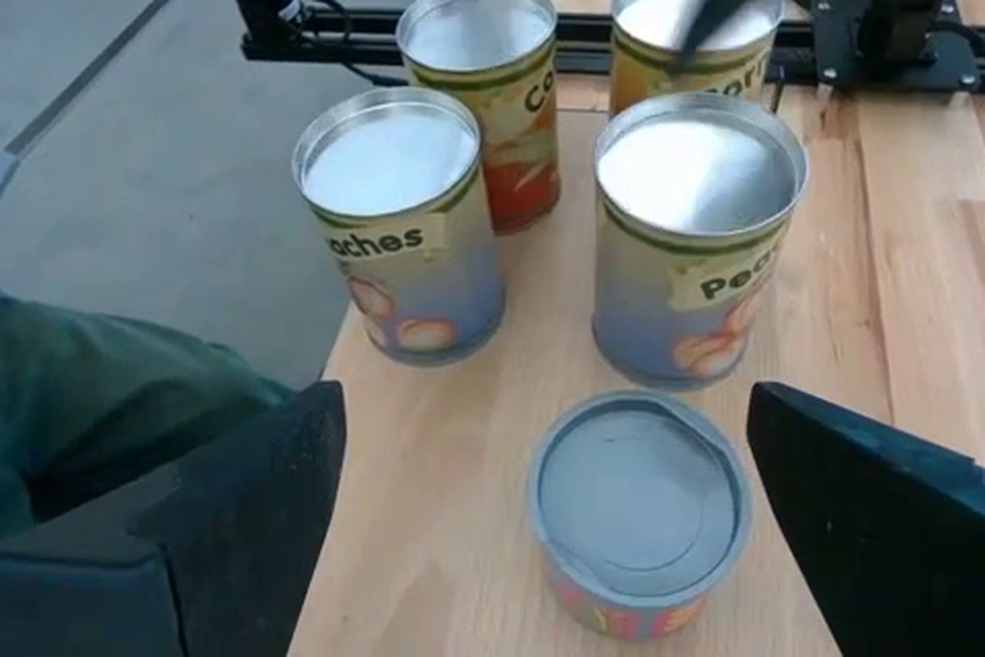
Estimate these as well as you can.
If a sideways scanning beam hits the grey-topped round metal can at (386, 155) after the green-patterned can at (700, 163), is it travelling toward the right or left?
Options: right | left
left
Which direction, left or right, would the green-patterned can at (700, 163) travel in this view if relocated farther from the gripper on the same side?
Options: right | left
right
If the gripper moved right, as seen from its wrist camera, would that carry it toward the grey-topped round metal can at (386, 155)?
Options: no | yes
no
